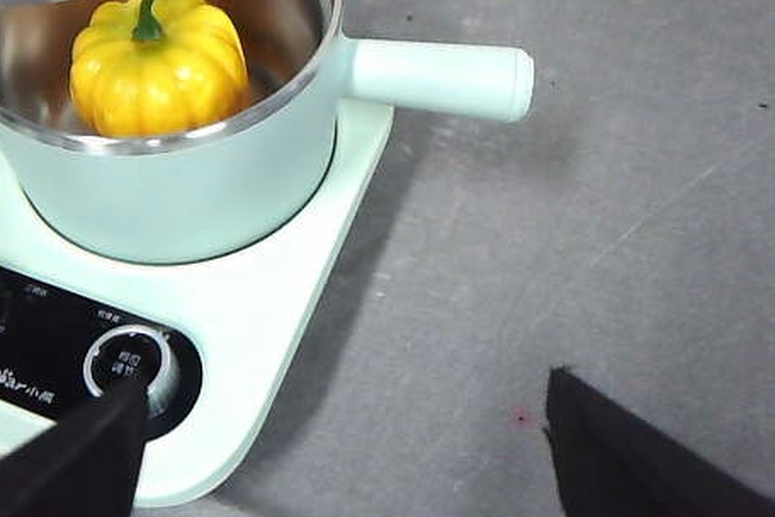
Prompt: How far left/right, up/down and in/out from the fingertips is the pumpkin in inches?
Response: left by 3.2 inches, then up by 0.5 inches, then forward by 9.2 inches

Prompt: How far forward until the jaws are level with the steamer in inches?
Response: approximately 6.8 inches

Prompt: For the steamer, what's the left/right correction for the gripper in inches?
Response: left by 2.5 inches

